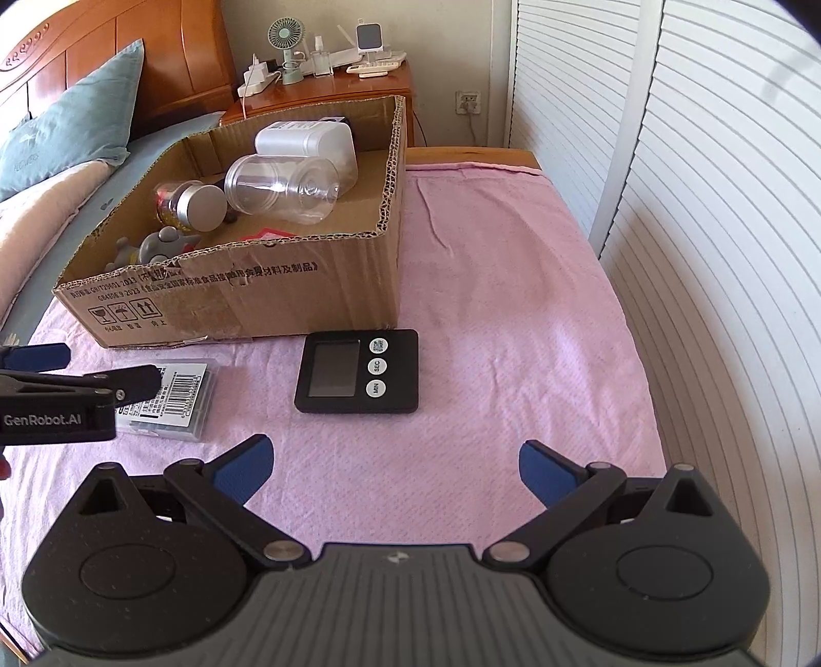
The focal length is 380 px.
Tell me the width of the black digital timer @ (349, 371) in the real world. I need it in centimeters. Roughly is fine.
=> 7 cm
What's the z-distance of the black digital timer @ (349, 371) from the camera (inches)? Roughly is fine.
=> Close to 8 in.
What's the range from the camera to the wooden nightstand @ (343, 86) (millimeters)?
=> About 763 mm from the camera.
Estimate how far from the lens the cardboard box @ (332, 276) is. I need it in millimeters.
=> I'd say 193 mm.
